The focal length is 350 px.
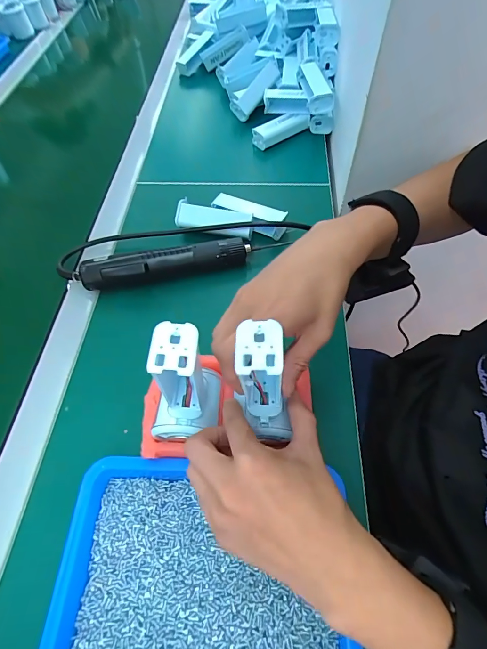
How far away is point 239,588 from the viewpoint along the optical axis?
0.857 ft

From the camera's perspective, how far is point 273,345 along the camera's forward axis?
0.191 meters

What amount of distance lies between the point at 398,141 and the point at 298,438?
0.437 metres

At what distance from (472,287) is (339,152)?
36.1 centimetres

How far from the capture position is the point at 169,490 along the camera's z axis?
0.992 ft

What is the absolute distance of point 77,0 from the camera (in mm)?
1045

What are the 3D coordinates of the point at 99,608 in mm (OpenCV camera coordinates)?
(-108, 213, 261)

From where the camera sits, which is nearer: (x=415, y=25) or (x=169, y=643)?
(x=169, y=643)

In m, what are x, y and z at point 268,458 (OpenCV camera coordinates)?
(0.016, 0.083, 0.215)

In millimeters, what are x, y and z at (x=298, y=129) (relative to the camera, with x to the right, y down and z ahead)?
(93, -328, 585)

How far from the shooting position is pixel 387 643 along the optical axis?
7.28 inches

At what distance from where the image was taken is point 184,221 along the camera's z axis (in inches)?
17.93

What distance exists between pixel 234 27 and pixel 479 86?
1.737 ft

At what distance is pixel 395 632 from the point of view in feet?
0.601

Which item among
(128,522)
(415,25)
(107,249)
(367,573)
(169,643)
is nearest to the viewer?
(367,573)

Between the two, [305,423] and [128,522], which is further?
[128,522]

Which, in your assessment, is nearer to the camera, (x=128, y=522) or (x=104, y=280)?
(x=128, y=522)

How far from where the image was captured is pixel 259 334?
196 mm

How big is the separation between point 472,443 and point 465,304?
47.2cm

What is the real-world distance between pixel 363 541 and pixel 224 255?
1.028ft

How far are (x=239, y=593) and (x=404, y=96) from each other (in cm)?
53.5

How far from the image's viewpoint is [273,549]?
203 millimetres

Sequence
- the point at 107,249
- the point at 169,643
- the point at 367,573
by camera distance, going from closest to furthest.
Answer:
the point at 367,573 → the point at 169,643 → the point at 107,249
